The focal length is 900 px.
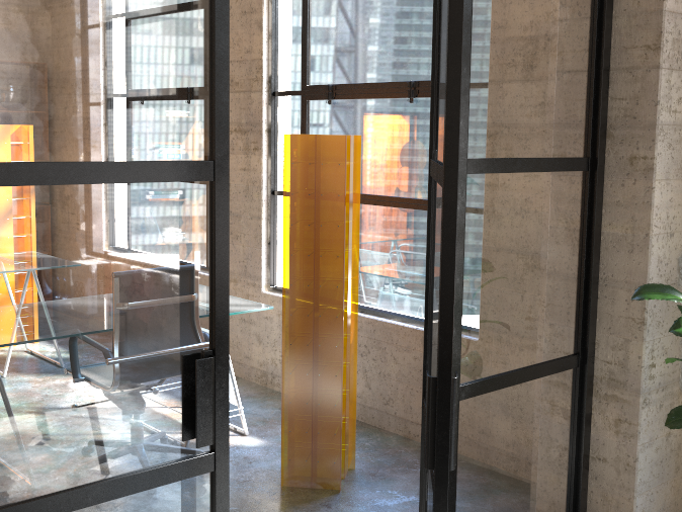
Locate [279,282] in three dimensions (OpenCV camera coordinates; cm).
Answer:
(-39, 17, 579)

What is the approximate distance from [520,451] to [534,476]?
150 millimetres

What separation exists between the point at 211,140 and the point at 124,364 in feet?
1.93

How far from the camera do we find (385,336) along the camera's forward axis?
4.99m

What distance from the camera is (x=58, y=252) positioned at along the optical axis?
6.59 ft

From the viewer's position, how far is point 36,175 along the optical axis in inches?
76.6

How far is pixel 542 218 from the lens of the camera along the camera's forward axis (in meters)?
3.21

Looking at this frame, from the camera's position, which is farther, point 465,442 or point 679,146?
point 679,146

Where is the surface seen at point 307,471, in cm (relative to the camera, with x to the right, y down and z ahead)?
(-16, 100, 420)

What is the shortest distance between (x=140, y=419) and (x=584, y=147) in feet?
6.47

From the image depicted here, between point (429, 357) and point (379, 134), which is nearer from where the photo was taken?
point (429, 357)

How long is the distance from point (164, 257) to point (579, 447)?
2040 mm

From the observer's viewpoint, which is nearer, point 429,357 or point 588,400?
point 429,357

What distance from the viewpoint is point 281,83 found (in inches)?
221

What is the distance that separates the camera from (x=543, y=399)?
3339 millimetres

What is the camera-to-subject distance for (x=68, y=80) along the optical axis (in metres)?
1.98

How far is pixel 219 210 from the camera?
2263 mm

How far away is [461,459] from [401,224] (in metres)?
2.07

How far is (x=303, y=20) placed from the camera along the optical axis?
539cm

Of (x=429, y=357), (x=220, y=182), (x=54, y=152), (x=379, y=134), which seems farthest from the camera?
(x=379, y=134)

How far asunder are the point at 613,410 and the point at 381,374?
1792 mm

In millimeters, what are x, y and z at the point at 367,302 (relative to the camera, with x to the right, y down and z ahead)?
(155, 265, 5175)

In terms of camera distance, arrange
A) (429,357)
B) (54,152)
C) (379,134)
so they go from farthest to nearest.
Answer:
(379,134)
(429,357)
(54,152)
